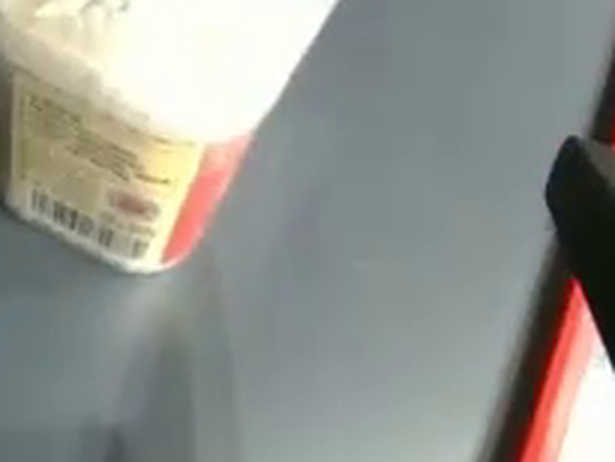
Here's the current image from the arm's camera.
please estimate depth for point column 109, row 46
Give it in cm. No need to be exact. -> 16 cm.
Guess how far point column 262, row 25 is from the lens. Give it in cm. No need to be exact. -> 17 cm.
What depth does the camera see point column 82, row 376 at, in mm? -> 222 mm.
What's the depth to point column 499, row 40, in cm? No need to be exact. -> 29 cm.
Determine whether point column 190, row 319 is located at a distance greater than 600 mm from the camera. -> No.
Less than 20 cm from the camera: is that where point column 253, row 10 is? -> Yes.
